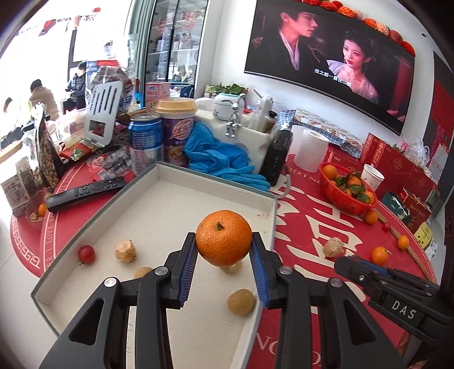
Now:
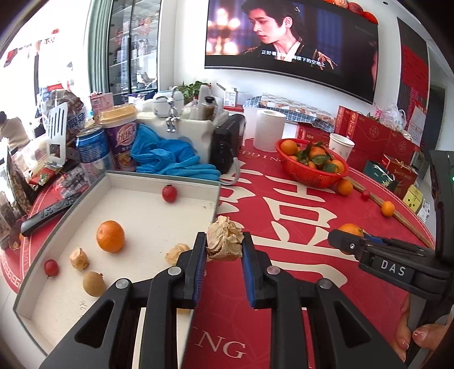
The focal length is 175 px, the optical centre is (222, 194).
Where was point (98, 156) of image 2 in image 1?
[152, 145]
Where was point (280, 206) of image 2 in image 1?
[319, 226]
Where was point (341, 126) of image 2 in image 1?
[367, 153]
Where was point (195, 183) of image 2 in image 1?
[252, 192]
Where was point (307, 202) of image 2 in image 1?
[340, 225]
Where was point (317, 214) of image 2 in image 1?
[348, 238]
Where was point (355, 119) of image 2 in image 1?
[382, 149]
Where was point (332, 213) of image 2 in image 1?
[359, 239]
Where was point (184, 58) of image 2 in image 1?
[224, 59]
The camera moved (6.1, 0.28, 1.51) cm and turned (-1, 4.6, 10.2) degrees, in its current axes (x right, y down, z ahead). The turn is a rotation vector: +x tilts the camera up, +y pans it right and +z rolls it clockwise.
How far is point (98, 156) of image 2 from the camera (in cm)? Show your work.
In image 1: (152, 145)
Lens distortion: too large to triangulate
Estimated depth ≈ 23.7 cm
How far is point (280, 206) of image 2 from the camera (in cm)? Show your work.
In image 1: (319, 226)
Lens distortion: too large to triangulate
Estimated depth ≈ 26.3 cm
